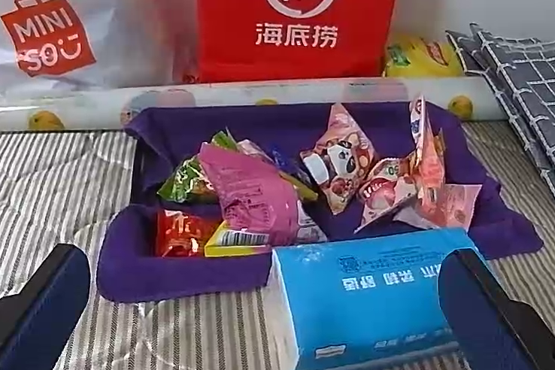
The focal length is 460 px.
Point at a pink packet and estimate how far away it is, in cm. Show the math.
Location: (257, 201)
Opposite edges: (234, 229), (260, 160)
Size in the image = √((260 - 234)² + (229 - 160)²) = 74 px
Real size ≈ 6.0 cm
Depth = focal length · real size / size in the image = 460 · 6.0 / 74 = 37.3 cm
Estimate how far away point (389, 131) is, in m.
0.520
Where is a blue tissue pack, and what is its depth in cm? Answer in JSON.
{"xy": [350, 306], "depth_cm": 27.0}
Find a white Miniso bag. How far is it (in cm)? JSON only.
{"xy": [49, 4], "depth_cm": 42.7}
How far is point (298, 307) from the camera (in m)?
0.269
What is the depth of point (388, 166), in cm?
41.1
